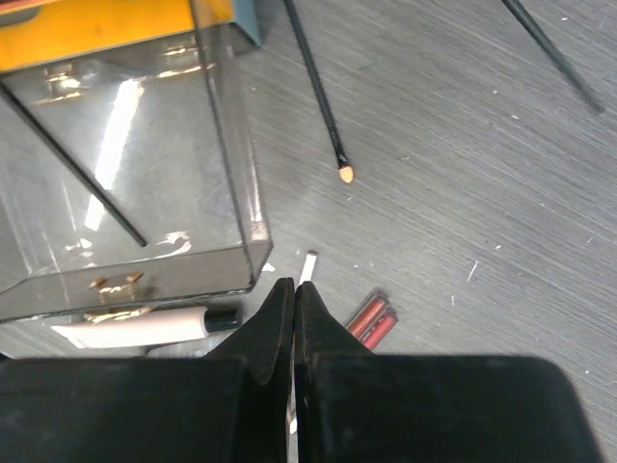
1. How far is the surface at [430, 117] from where the picture was taken? Roughly is fine.
The surface at [430, 117] sits about 286 millimetres away.
2. The surface at [592, 310] — depth? Roughly is fine.
Close to 309 millimetres.
3. What distance is the surface at [359, 33] from the camera at? Roughly is fine.
About 277 millimetres from the camera.
4. Tell me how far into the scene the surface at [150, 256] sits, measured from the camera. Roughly is fine.
327 millimetres from the camera.
